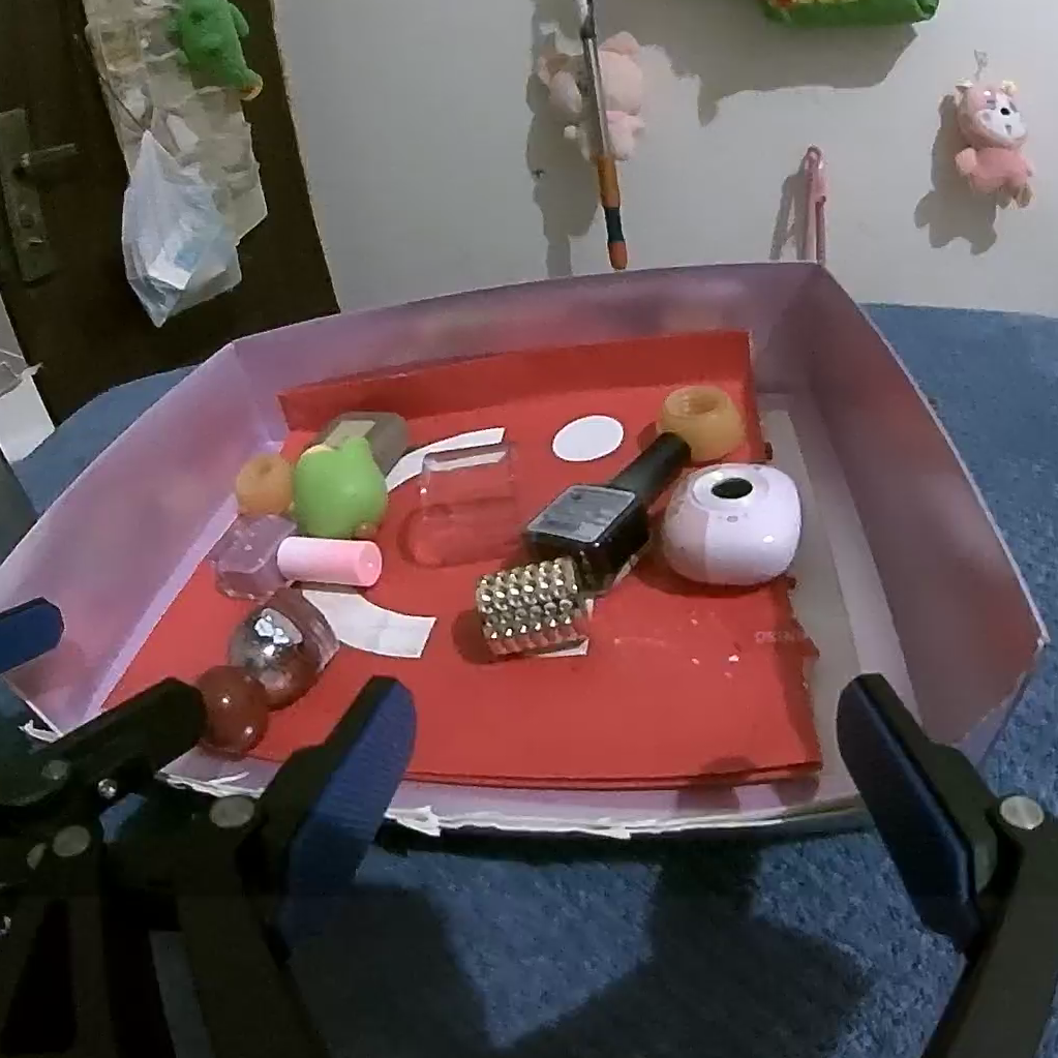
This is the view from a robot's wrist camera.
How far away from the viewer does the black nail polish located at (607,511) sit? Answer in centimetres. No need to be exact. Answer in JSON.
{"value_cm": 21}
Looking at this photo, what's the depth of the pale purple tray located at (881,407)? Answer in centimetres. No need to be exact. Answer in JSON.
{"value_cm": 19}
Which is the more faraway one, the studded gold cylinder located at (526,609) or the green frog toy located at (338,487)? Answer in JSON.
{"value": "green frog toy"}
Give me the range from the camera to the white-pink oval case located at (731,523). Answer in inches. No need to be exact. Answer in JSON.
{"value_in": 7}
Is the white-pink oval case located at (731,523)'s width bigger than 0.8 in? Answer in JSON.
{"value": true}
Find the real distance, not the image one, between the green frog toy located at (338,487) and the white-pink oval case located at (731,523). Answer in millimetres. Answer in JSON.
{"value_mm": 151}
